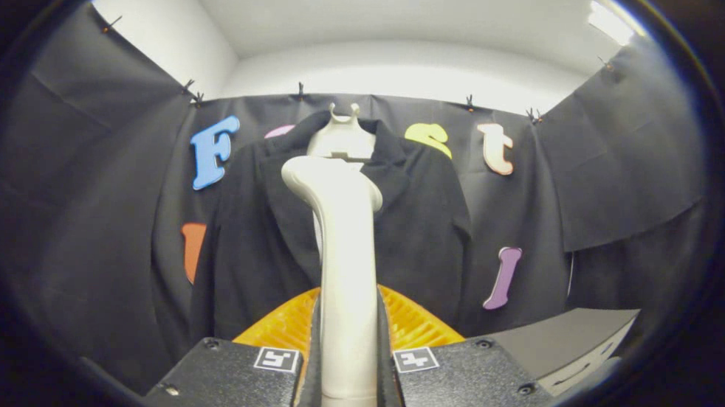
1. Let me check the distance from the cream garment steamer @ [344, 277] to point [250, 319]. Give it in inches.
About 8.9 inches, straight-line.
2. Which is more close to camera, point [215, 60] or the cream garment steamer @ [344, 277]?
It's the cream garment steamer @ [344, 277].
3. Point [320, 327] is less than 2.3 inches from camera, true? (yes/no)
No.
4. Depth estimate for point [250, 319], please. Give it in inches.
I'd estimate 9.5 inches.
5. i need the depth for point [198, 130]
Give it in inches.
The depth is 25.6 inches.
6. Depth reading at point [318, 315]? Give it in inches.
The depth is 4.0 inches.
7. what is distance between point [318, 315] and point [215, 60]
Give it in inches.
It's about 74.0 inches.
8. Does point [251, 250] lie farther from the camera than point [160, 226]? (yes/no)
No.
